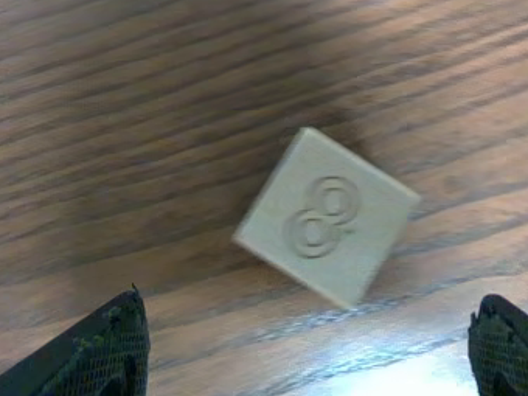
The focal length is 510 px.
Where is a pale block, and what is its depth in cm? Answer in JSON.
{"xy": [326, 219], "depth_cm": 11.0}
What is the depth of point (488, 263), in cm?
14.4
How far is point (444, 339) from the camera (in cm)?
14.0
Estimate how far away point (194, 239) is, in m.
0.139
